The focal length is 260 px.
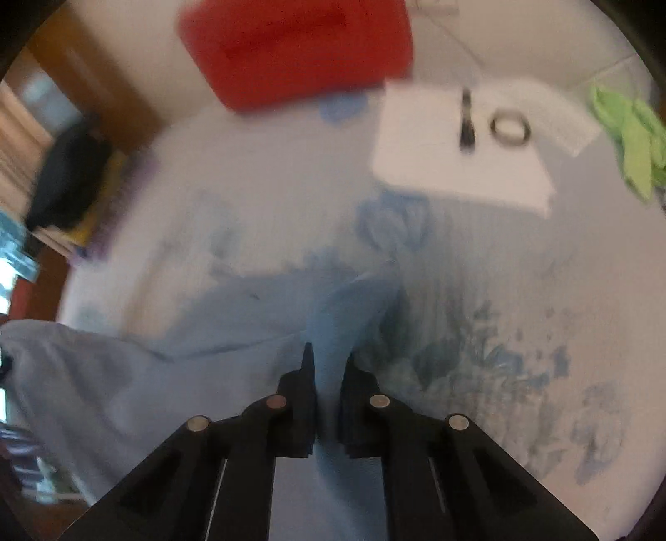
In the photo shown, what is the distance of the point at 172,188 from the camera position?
34.9cm

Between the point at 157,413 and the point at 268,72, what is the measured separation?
41.1 centimetres

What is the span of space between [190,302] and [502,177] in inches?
12.55

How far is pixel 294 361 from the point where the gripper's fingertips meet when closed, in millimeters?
50

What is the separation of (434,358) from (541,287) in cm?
9.7

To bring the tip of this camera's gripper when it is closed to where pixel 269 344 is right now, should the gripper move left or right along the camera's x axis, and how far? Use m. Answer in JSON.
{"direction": "left", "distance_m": 0.044}

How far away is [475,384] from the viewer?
0.430 ft

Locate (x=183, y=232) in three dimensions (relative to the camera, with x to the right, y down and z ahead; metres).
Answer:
(-0.183, -0.063, 0.282)

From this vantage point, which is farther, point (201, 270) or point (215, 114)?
point (215, 114)

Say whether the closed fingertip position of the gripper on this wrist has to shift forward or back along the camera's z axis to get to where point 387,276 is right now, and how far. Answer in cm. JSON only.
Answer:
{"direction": "forward", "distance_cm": 4.9}

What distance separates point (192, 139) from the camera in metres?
0.416

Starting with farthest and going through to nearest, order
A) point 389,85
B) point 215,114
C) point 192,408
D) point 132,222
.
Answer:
point 215,114 → point 132,222 → point 389,85 → point 192,408

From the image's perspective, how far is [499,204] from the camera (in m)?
0.171

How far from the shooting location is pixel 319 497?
0.127 meters

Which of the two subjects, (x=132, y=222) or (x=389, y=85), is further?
(x=132, y=222)

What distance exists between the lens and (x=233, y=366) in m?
0.183

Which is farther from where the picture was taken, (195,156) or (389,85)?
(195,156)

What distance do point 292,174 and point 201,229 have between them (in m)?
0.123

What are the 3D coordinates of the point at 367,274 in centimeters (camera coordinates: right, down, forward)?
(2.8, -0.5, 18.3)

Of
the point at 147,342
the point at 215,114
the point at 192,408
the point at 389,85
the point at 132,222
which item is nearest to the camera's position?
the point at 192,408

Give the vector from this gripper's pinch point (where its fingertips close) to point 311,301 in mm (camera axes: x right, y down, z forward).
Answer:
(-13, -22, 58)

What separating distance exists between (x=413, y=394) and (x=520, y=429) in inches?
3.13

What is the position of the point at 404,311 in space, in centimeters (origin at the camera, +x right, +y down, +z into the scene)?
(5.1, 2.0, 16.5)

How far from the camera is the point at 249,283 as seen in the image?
0.214 meters

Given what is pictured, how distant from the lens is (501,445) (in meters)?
0.107

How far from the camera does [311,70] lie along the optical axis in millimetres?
252

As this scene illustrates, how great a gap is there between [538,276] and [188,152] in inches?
21.41
